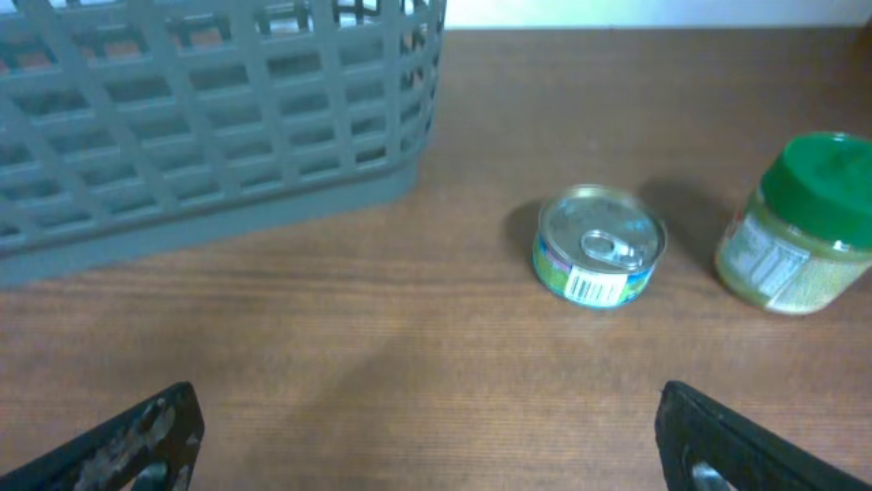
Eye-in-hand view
Question: how far left or right do the fingers have to go to be in line with the container @ column 795, row 250
Answer: The left/right displacement of the container @ column 795, row 250 relative to the tool tip is 191 millimetres to the right.

Question: How far is the fingertip position from the can @ column 601, row 236?
Answer: Distance from the claw tips to the can @ column 601, row 236 is estimated at 202 millimetres.

Question: Tell me the distance from the viewpoint to the container @ column 795, row 250.
Answer: The distance from the camera to the container @ column 795, row 250 is 231 millimetres.

